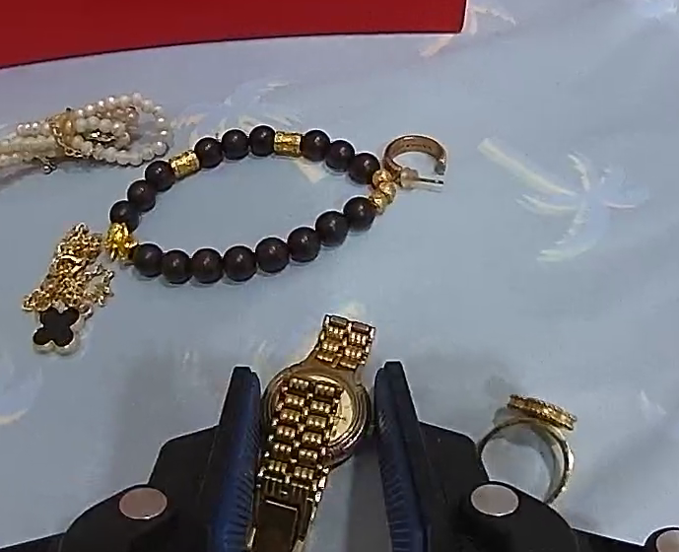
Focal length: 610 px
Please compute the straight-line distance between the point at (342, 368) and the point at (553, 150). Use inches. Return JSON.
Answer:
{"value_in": 4}
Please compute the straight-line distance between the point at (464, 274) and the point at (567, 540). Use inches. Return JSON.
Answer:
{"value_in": 3}
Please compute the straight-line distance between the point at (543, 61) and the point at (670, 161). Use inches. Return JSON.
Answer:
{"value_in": 2}
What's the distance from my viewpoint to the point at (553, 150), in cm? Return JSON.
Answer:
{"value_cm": 17}
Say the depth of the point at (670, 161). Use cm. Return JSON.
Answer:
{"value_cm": 17}
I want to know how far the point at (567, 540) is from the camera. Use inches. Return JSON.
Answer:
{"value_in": 3}
